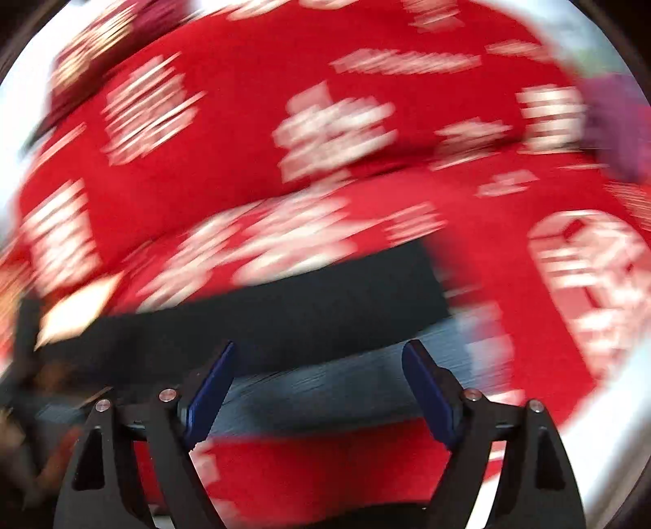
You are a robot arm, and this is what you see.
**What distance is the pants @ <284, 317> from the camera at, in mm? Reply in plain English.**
From the lens, the pants @ <284, 317> is about 221 millimetres away.

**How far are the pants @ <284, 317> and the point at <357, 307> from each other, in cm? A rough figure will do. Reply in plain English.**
The vector from the pants @ <284, 317> to the point at <357, 307> has a length of 7 centimetres.

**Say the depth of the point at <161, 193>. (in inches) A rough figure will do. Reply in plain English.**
The point at <161, 193> appears at a camera distance of 17 inches.

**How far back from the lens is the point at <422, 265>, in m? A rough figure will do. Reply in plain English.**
Relative to the camera, the point at <422, 265> sits at a depth of 0.22 metres.

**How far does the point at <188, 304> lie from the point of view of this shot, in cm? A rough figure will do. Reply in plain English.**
The point at <188, 304> lies at roughly 28 centimetres from the camera.

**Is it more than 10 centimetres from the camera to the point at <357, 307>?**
yes

